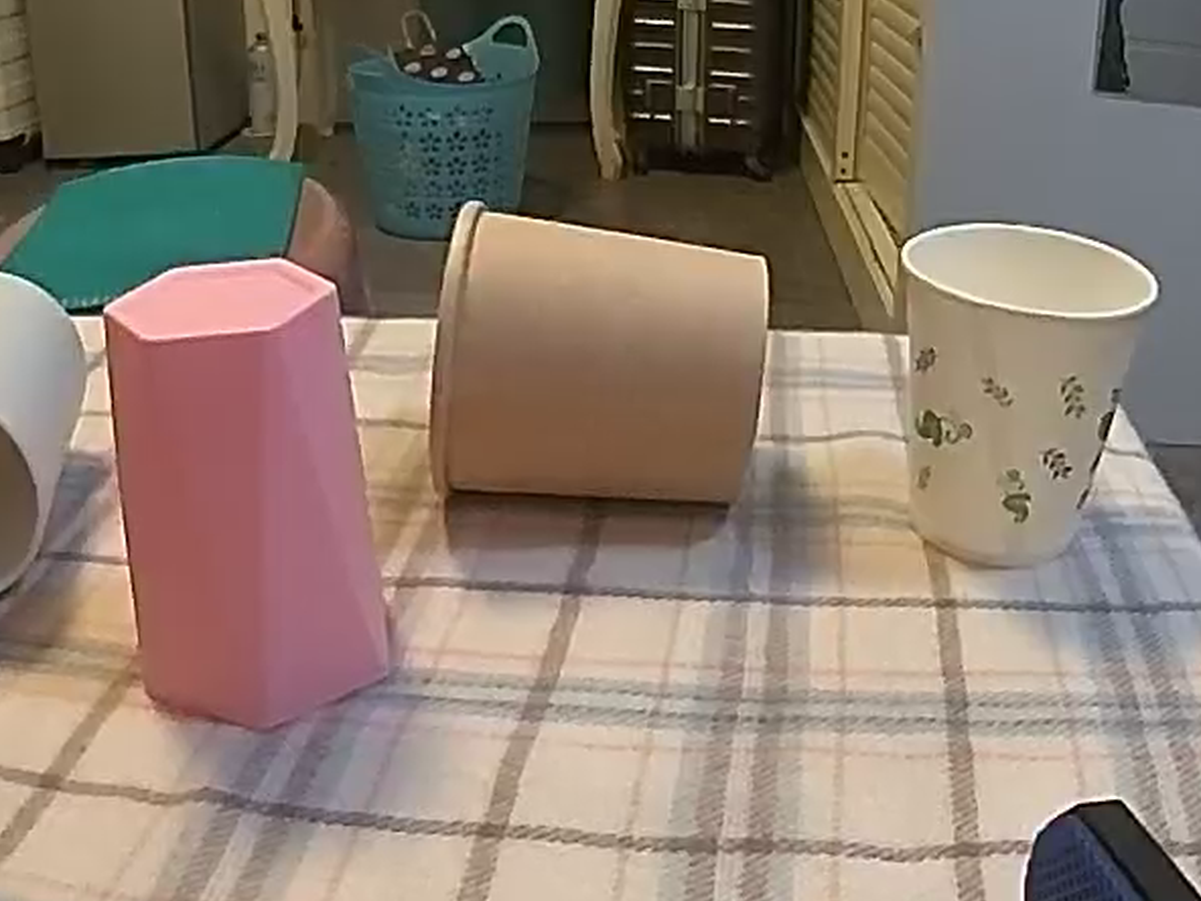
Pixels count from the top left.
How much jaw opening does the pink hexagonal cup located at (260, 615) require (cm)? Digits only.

5.6

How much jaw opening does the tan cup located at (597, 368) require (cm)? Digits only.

8.7

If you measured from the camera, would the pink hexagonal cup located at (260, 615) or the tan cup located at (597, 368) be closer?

pink hexagonal cup

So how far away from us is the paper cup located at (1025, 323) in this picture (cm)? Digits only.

29.6

